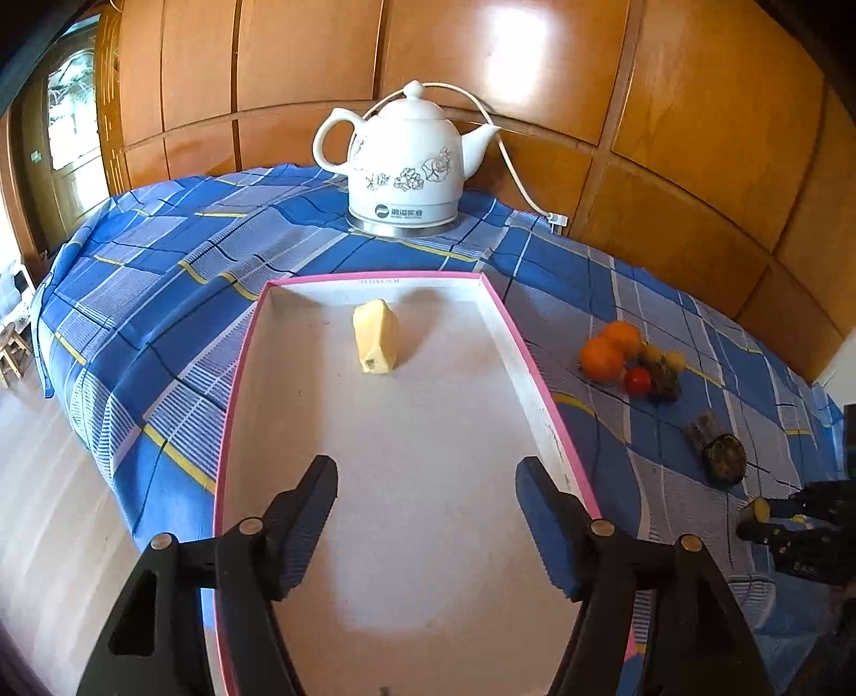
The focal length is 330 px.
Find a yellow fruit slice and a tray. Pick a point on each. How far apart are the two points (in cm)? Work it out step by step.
Yellow fruit slice: at (375, 325), depth ≈ 20.8 cm
Tray: at (426, 590), depth ≈ 13.8 cm
Difference across the image ≈ 14.3 cm
Depth difference = 20.8 − 13.8 = 7.0 cm
Total distance = √(difference across the image² + depth difference²) = √(14.3² + 7.0²) = 15.9 cm
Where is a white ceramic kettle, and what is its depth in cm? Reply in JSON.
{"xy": [408, 165], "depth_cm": 31.2}
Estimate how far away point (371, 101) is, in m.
0.43
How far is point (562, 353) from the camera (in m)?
0.27
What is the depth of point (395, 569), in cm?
14.4
